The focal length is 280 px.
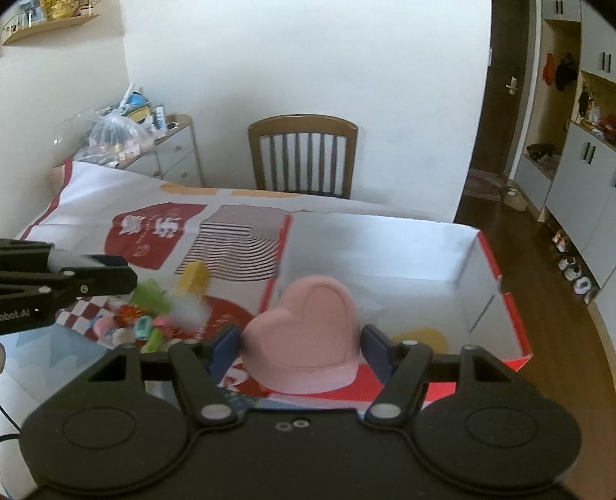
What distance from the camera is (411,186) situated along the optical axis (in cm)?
122.6

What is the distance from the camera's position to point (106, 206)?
0.645 meters

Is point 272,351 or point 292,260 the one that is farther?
point 292,260

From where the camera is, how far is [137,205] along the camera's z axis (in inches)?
24.94

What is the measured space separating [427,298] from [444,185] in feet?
3.295

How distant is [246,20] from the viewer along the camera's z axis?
2.741 feet

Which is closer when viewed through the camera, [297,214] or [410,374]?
[410,374]

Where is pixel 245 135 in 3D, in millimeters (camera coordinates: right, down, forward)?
(-258, -580, 1206)

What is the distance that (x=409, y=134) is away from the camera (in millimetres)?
1065

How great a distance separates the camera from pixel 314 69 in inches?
37.64

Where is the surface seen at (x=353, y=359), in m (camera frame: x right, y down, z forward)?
(0.025, 0.046, 0.129)

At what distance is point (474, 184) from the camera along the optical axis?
2252 mm

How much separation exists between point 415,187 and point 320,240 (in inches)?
39.88

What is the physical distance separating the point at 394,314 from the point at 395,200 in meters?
1.030

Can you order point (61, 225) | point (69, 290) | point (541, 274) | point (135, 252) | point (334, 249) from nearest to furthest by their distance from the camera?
point (69, 290) < point (334, 249) < point (135, 252) < point (61, 225) < point (541, 274)

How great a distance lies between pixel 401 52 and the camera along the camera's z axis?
2.741 ft

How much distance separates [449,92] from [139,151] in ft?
4.006

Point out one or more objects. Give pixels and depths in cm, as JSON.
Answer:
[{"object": "pink heart", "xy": [304, 331], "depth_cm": 13.2}]
